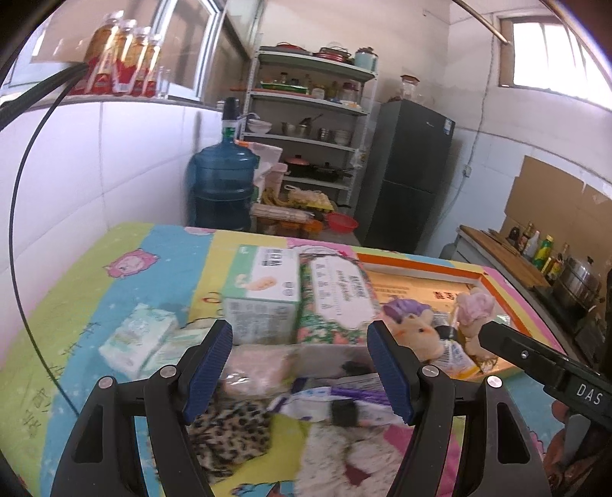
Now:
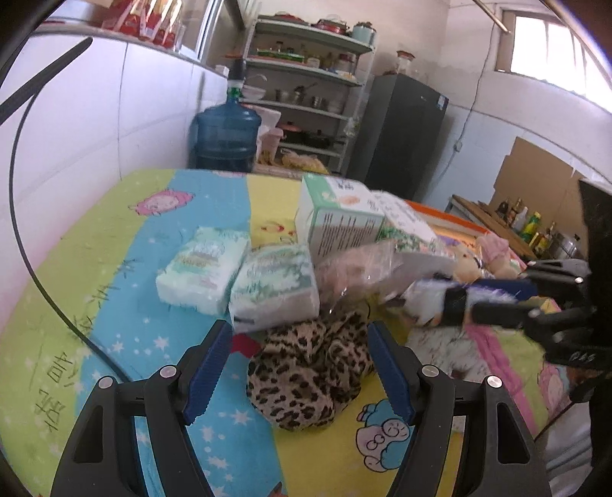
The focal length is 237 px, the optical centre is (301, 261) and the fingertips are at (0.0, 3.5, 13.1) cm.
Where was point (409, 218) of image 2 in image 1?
[343, 295]
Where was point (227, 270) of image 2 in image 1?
[146, 349]
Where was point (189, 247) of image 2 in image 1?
[123, 324]
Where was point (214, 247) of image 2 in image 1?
[141, 326]
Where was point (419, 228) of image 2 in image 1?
[351, 309]
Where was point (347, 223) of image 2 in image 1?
[256, 311]
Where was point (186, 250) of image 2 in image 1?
[120, 327]
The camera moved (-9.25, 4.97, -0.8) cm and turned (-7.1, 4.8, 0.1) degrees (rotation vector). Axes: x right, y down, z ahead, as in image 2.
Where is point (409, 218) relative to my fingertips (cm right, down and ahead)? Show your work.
Same point in image 1: (343, 295)
Lens distortion: too large to triangulate
Depth ≈ 22.9 cm
Right of the camera ≈ 11.4 cm
Down from the camera ≈ -4.6 cm
From the fingertips = (right, down, depth) − fingertips = (11.4, -4.6, 22.9) − (0.0, 3.5, 13.1) = (11.4, -8.1, 9.8) cm
Between the fingers? no
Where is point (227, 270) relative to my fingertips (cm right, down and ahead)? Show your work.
Same point in image 1: (146, 349)
Lens distortion: too large to triangulate
Depth ≈ 16.2 cm
Right of the camera ≈ -5.3 cm
Down from the camera ≈ 0.6 cm
From the fingertips = (right, down, depth) − fingertips = (-5.3, 0.6, 16.2) − (0.0, 3.5, 13.1) = (-5.3, -2.9, 3.1) cm
Between the fingers? no
